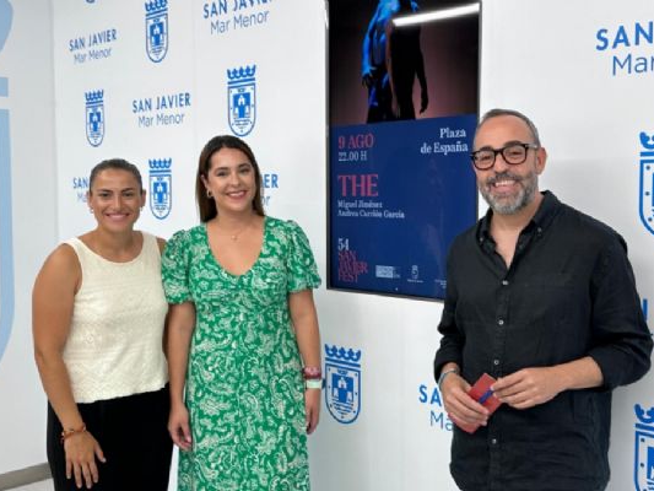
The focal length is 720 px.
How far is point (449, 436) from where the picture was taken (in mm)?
2268

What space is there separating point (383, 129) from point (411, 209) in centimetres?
29

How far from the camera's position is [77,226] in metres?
3.80

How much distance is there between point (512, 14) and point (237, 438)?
1438 millimetres

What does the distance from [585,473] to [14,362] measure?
10.1ft

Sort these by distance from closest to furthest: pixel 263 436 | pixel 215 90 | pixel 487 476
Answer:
pixel 487 476
pixel 263 436
pixel 215 90

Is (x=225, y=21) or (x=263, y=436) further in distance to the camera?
(x=225, y=21)

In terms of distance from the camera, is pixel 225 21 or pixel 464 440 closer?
pixel 464 440

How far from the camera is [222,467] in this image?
210 cm

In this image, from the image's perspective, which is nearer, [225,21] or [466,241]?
[466,241]

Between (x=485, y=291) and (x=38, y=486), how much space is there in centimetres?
301

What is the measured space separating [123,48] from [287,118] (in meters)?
1.20

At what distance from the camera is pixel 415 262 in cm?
236

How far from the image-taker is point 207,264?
2.07m

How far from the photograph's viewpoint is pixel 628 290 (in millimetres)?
1534

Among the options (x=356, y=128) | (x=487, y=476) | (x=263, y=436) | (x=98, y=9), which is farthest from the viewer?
(x=98, y=9)

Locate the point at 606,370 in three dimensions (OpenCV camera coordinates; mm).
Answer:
(586, 261, 1507)

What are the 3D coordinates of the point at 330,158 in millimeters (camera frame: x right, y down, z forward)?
(13, -308, 2574)

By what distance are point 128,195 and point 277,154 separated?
78 centimetres

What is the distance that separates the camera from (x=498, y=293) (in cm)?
161

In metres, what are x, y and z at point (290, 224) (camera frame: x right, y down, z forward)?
(-0.11, -0.06, 2.18)

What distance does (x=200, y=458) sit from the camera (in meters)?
2.12

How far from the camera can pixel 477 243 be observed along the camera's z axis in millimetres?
1712
